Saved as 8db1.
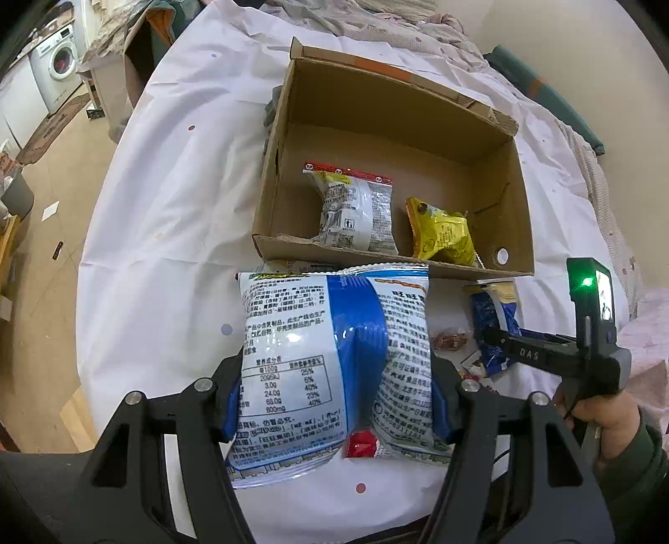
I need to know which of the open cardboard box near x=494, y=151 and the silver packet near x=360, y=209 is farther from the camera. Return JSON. {"answer": "open cardboard box"}
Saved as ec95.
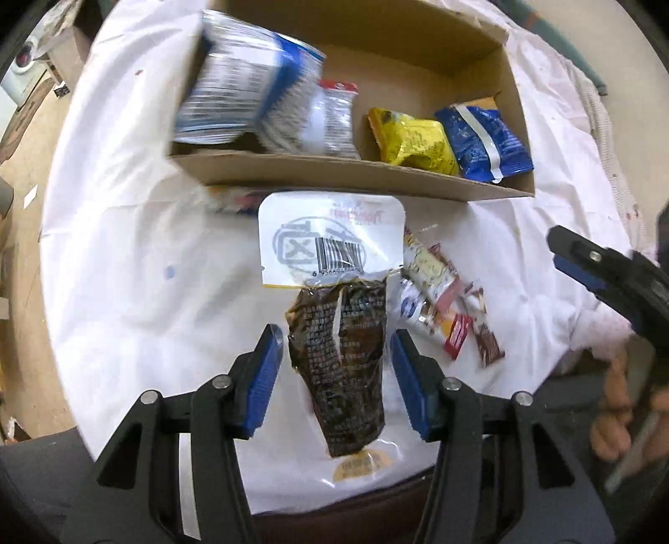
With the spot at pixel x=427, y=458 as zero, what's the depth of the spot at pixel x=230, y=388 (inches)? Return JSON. {"answer_in": -5.6}
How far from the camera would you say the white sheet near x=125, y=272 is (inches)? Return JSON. {"answer_in": 7.1}
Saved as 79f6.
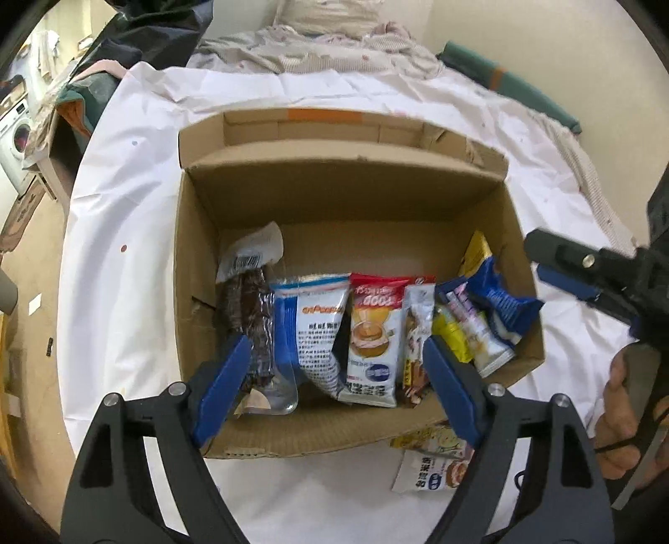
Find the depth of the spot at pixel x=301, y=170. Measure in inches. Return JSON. {"answer_in": 6.7}
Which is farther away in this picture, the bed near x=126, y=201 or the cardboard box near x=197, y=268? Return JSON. {"answer": "bed"}
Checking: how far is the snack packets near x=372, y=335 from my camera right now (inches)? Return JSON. {"answer_in": 7.1}
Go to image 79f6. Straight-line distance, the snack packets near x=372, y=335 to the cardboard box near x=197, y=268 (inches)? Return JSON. {"answer_in": 5.3}
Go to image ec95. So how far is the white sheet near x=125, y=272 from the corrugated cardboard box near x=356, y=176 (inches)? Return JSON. {"answer_in": 8.7}
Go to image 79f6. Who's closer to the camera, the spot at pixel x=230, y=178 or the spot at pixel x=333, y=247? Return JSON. {"answer": "spot at pixel x=230, y=178"}
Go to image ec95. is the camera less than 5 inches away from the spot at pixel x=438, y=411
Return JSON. {"answer": true}
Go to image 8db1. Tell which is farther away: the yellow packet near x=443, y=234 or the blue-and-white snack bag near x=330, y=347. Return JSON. {"answer": "yellow packet"}
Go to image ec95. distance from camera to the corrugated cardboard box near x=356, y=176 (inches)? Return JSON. {"answer_in": 6.9}
